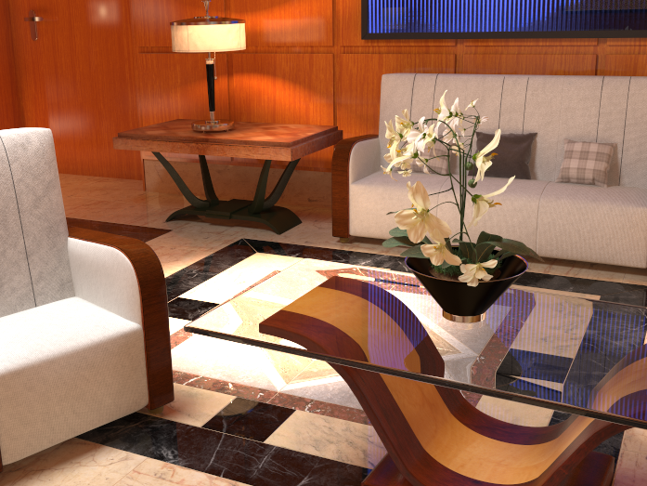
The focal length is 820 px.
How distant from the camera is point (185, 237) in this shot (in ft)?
16.4

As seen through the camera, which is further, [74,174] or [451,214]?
[74,174]

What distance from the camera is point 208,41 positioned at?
4760 millimetres

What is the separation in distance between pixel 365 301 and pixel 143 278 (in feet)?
2.42

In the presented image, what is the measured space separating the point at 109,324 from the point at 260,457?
649mm

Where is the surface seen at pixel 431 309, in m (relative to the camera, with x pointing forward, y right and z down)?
(2.41, 0.31, 0.19)

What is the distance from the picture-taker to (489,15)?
4771 millimetres

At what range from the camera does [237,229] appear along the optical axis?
5139 millimetres

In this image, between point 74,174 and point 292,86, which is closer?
point 292,86

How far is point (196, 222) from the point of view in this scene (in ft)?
17.5

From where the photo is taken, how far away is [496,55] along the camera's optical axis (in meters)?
4.87

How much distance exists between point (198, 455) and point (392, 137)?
1.15 meters

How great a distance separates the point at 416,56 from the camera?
5064mm

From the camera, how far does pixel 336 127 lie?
5.19 metres

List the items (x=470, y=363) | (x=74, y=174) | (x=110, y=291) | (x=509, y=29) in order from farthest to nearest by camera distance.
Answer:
(x=74, y=174), (x=509, y=29), (x=110, y=291), (x=470, y=363)

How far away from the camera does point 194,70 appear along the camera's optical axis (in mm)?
5747

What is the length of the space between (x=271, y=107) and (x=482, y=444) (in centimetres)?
356

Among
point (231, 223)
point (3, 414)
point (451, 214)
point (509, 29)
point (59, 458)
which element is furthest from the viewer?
point (231, 223)

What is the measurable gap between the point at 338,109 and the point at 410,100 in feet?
2.22

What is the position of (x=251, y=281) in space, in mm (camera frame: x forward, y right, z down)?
(4186, -370, 194)

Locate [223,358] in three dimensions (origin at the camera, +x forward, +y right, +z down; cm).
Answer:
(328, -40, 46)

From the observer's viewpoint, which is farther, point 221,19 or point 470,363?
point 221,19

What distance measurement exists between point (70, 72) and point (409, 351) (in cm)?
538
